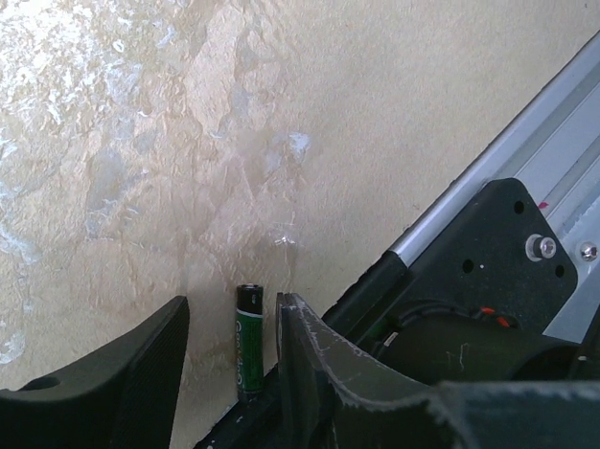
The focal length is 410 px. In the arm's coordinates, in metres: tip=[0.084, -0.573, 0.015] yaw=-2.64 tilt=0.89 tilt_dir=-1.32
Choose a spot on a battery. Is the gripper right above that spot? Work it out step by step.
Battery: pixel (247, 291)
Where the gripper would land: (231, 298)
Offset right in the image ≈ 0.005 m
Offset up in the image ≈ 0.003 m
Image right, in the arm's axes = (cos(yaw), sin(yaw)) = (cos(-2.64), sin(-2.64)) = (-0.877, -0.481)
Image up, in the arm's axes = (-sin(yaw), cos(yaw)) = (0.481, -0.877)
Move = offset right * image right + offset up * image up = 0.005 * (-0.877, -0.481) + 0.003 * (0.481, -0.877) = (-0.003, -0.005) m
New position = tip + move = (0.084, -0.573) + (-0.003, -0.005) = (0.081, -0.578) m
Length of the move = sqrt((-0.003)^2 + (-0.005)^2) = 0.006 m
Lined up (within 0.02 m)? 0.006 < 0.02, so yes
